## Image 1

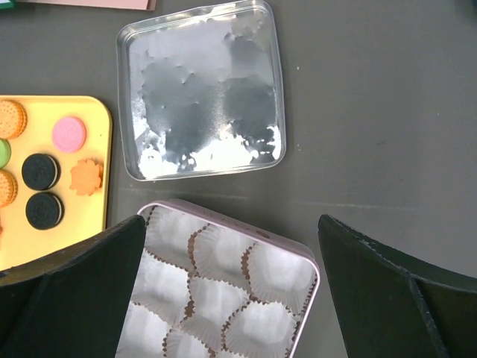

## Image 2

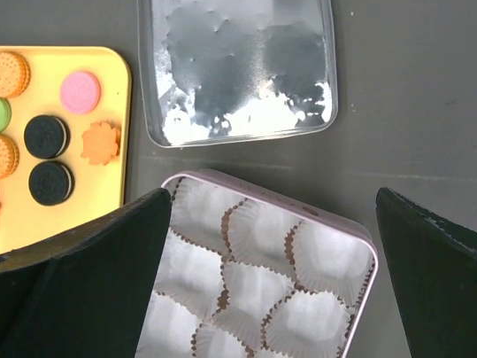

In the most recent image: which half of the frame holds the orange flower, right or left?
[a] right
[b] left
[b] left
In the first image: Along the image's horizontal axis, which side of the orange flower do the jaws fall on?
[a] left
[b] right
[b] right
